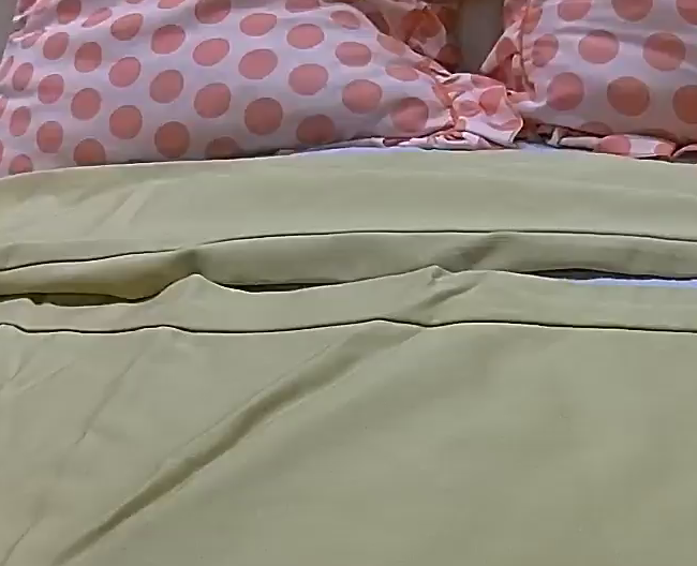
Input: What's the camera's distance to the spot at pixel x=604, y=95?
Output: 16.5 inches
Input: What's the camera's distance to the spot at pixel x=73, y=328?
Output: 10.4 inches
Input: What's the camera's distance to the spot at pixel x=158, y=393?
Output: 8.0 inches
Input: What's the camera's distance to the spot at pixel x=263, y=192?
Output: 14.6 inches
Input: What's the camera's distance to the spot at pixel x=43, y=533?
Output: 5.9 inches
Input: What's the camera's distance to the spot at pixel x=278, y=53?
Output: 19.4 inches
